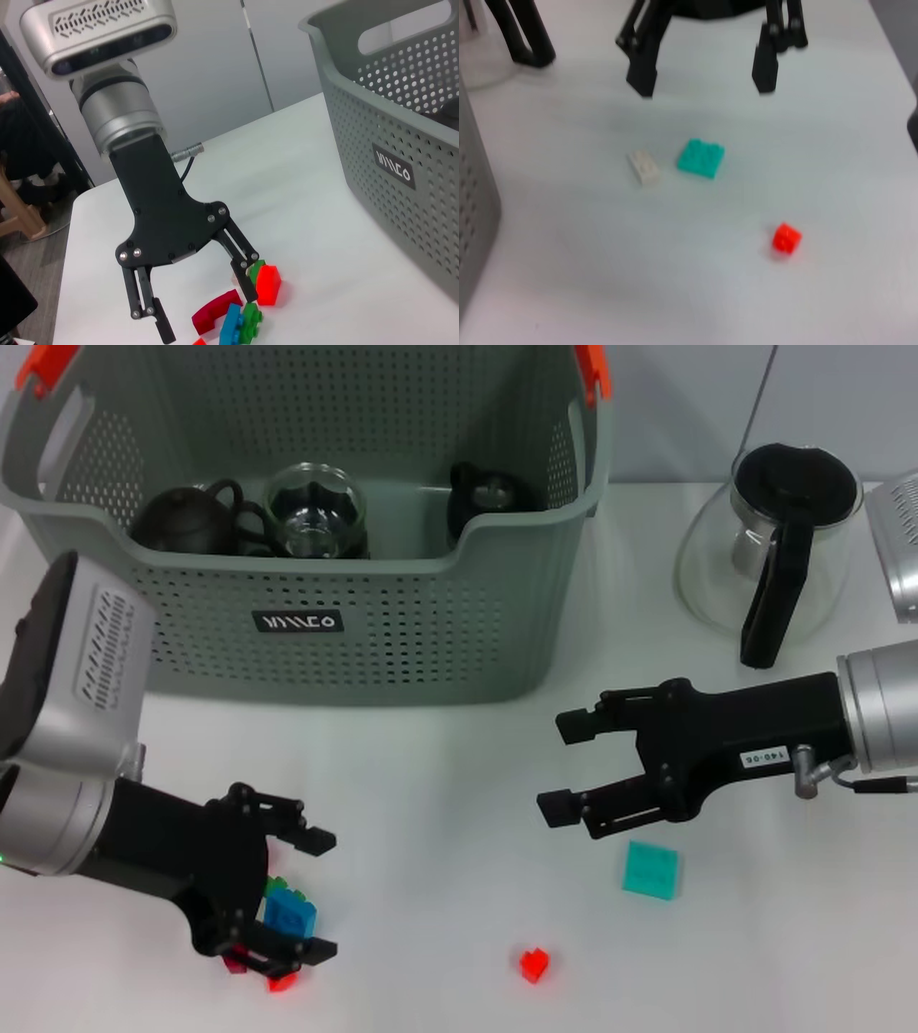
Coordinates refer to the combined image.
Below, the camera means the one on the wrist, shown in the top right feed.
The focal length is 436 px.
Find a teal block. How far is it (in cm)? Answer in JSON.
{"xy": [700, 158], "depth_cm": 34.7}
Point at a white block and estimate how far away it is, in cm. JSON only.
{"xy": [645, 167], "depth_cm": 33.9}
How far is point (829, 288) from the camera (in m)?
0.281
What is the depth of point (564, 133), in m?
0.373
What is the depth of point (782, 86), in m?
0.436
